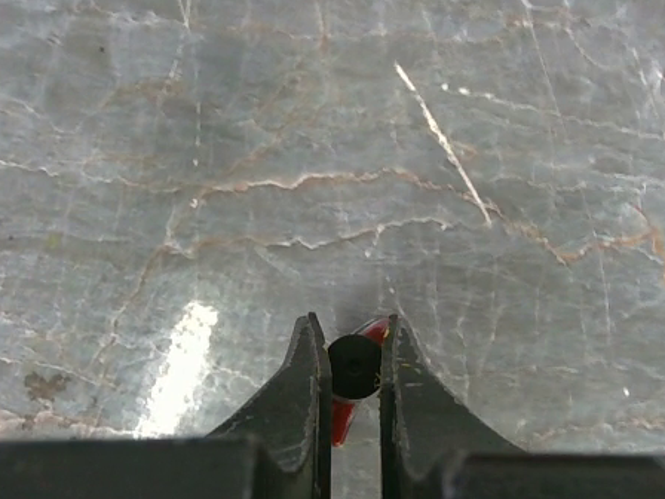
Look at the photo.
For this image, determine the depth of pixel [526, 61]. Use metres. Estimated at 0.214m.
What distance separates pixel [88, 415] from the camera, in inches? Looks like 7.4in.
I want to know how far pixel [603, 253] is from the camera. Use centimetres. Depth: 20.3cm.
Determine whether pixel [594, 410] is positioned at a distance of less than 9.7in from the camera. yes
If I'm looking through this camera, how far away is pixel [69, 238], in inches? Roughly 7.7in from the viewpoint.
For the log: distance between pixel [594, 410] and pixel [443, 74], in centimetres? I get 13.1cm.
